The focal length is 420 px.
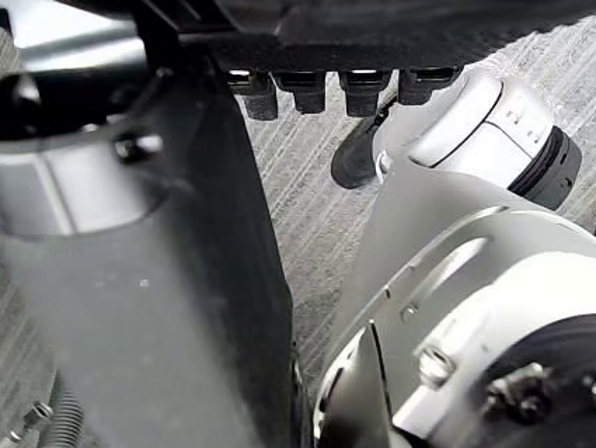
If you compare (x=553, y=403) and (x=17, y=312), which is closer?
(x=553, y=403)

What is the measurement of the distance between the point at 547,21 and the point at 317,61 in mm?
44

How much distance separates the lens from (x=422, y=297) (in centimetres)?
12.5

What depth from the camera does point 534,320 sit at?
98 millimetres

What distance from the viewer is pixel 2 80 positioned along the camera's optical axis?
53mm

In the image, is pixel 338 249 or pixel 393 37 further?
pixel 338 249

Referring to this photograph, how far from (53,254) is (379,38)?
0.156ft

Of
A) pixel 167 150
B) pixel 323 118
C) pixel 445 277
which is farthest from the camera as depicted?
pixel 323 118

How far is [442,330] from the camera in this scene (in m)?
0.103

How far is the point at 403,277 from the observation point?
15.1 centimetres

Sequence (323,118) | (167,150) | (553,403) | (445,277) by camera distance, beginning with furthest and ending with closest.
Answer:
(323,118)
(445,277)
(553,403)
(167,150)

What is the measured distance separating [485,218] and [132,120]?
5.13 inches

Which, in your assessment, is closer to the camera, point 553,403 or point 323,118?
point 553,403

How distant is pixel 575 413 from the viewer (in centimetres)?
7.1

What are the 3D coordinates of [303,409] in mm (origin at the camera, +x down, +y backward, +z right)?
(40, -97, 1)

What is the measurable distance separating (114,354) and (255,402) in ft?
0.072

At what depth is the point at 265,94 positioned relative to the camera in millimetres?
121

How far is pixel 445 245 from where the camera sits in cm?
14.9

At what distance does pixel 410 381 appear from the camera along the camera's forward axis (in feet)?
0.315

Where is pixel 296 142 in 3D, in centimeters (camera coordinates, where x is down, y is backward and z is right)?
(-12.7, -66.0, -0.3)

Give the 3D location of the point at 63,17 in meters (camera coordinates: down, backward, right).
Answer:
(-0.024, -0.050, -0.027)

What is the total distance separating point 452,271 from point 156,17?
0.339 ft

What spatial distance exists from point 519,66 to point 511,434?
59.9 centimetres
